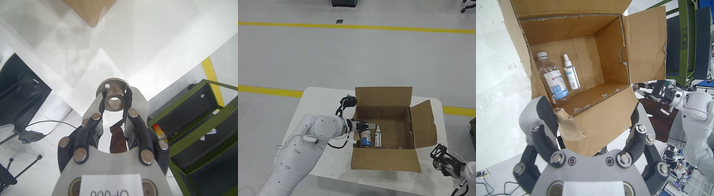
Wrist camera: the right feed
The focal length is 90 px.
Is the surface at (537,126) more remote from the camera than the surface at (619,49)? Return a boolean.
False

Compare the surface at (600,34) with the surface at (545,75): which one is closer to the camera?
The surface at (545,75)

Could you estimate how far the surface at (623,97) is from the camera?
Around 309 millimeters

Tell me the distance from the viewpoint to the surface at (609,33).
Around 318 millimeters

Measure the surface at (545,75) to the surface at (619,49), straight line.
Around 268 millimeters

